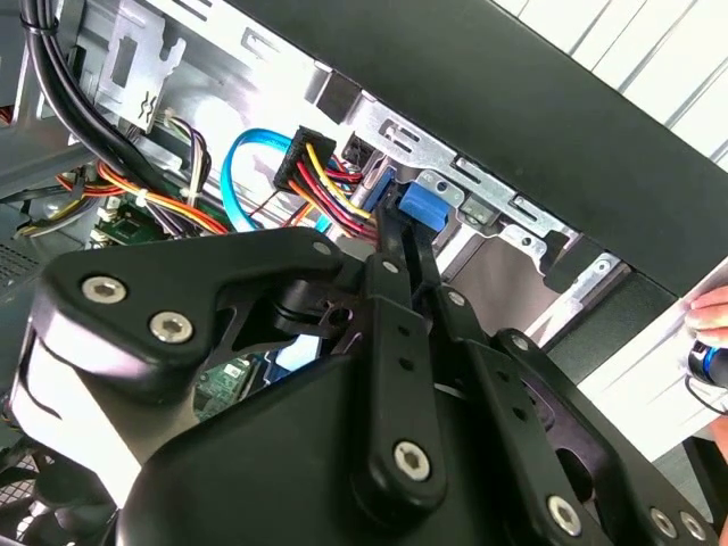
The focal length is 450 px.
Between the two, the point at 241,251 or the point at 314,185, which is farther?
the point at 314,185

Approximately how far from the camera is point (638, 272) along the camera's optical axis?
0.460ft

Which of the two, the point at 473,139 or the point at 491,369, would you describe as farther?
the point at 473,139

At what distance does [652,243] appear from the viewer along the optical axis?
0.14m

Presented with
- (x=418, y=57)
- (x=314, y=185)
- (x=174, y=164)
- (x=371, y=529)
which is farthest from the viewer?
(x=174, y=164)

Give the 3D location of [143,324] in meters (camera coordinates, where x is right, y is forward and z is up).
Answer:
(-0.034, 0.069, -0.008)

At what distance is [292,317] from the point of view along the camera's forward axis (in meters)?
0.11

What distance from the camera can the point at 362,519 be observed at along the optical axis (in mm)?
61

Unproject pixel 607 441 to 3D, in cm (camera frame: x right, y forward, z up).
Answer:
(5.1, 9.3, -3.6)

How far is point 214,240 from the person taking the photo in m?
0.10

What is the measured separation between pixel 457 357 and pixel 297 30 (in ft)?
0.31

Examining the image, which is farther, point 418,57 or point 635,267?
point 635,267

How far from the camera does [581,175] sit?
0.420 feet

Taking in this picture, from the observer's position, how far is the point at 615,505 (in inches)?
3.26

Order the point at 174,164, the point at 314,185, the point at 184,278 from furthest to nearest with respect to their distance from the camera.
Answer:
the point at 174,164 > the point at 314,185 > the point at 184,278

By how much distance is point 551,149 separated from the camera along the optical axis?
0.413ft

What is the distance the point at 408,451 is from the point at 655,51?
1.001 ft

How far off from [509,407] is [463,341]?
0.89 inches

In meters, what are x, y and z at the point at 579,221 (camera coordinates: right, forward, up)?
(0.065, 0.135, 0.015)

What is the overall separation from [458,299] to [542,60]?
67 millimetres

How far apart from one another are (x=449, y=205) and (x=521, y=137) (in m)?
0.04

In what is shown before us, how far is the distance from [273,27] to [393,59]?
0.109 ft

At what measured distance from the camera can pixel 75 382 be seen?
2.69 inches
